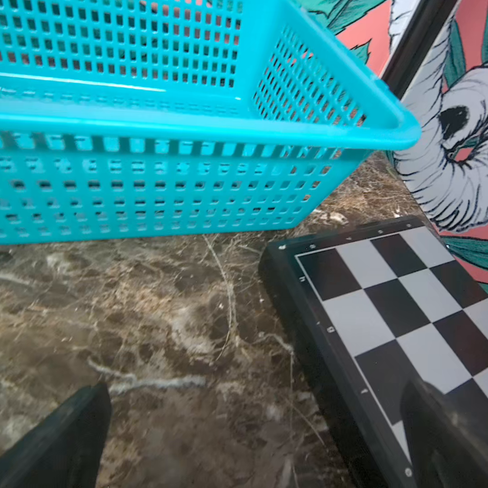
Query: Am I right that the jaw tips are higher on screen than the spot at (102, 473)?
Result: yes
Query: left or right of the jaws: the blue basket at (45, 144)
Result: left
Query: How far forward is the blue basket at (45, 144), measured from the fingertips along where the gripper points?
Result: 0.064 meters
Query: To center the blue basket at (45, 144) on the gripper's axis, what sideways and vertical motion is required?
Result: left: 0.086 meters, then up: 0.060 meters
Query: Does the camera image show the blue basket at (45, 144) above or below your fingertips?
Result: above
